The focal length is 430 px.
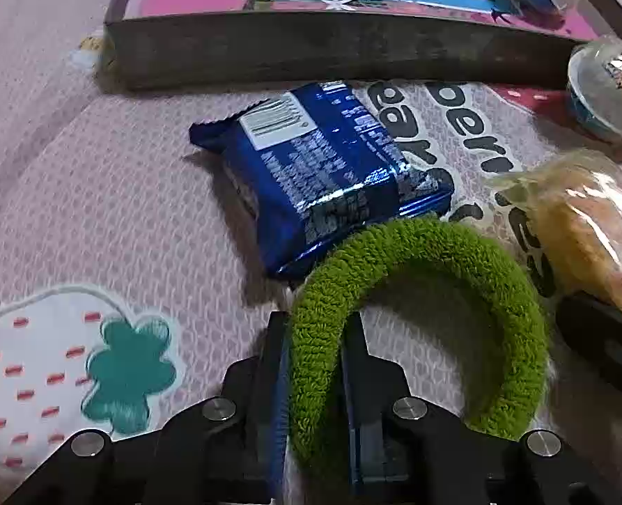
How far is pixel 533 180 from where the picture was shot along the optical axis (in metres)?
0.12

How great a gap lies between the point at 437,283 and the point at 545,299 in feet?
0.13

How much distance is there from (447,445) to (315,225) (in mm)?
71

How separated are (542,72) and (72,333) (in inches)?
9.09

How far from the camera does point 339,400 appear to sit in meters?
0.11

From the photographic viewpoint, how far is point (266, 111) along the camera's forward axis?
0.14 metres

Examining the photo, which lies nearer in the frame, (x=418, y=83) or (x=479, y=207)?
(x=479, y=207)

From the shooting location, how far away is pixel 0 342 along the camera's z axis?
105 mm

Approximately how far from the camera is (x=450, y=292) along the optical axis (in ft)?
0.42

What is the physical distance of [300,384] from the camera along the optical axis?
0.11m

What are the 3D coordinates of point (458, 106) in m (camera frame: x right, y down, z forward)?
(0.067, -0.065, 0.177)

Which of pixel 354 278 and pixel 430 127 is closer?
pixel 354 278

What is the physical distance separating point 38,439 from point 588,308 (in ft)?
0.53

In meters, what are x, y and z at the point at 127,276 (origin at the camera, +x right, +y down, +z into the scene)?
(-0.056, 0.008, 0.123)

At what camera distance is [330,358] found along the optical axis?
0.11m

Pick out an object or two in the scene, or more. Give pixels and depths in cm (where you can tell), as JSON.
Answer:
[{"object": "fuzzy green ring", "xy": [466, 253]}, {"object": "shallow grey box", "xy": [327, 58], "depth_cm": 17.0}, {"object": "blue biscuit packet", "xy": [320, 177], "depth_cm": 12.5}]

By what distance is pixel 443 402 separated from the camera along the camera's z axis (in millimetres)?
112

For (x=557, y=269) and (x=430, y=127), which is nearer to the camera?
(x=557, y=269)
